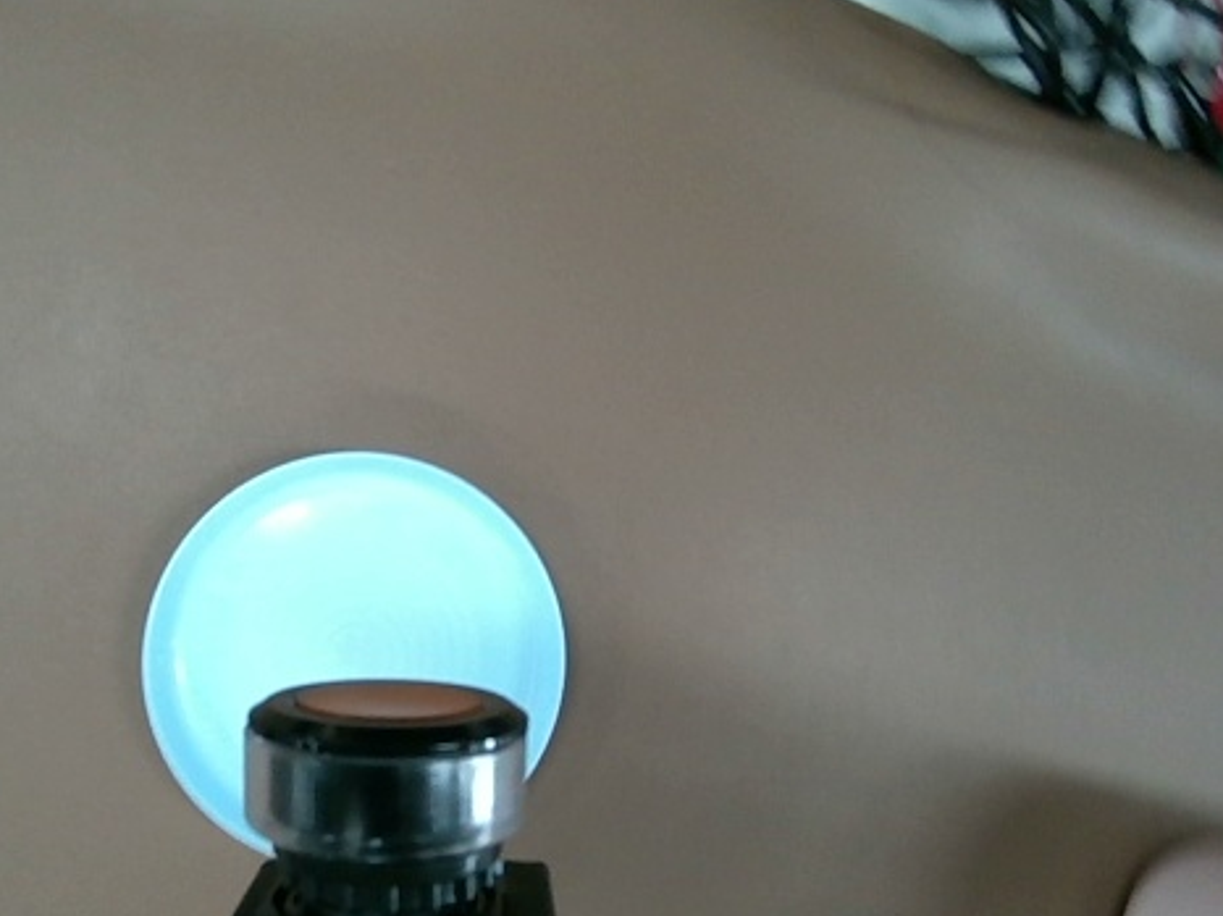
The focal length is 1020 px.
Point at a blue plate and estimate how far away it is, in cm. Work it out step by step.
Position in the image: (345, 565)
Endpoints: (145, 696), (547, 574)
Apparent size = √((547 − 145)² + (696 − 574)²) = 420 px
Physical size ≈ 18.7 cm
Distance from the camera = focal length × physical size / apparent size = 1020 × 18.7 / 420 = 45.4 cm
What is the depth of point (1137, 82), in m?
0.49
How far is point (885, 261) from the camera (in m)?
0.49
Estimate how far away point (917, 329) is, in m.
0.49
